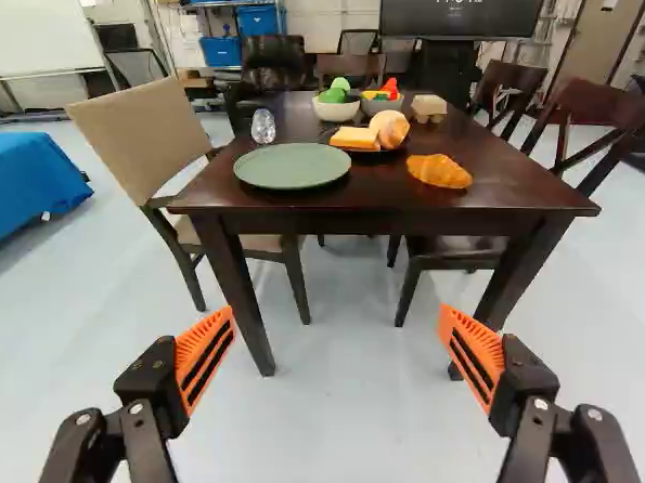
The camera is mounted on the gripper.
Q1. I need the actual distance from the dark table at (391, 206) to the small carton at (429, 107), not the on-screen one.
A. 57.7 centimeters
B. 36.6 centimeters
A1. A

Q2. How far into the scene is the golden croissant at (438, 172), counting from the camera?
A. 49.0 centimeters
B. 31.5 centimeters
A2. A

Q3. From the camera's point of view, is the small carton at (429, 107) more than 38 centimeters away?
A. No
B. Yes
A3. B

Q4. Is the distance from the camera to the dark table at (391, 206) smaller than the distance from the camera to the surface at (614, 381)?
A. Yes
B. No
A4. A

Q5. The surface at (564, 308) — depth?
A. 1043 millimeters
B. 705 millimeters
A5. A

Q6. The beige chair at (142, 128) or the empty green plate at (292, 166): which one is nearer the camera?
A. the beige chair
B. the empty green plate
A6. B

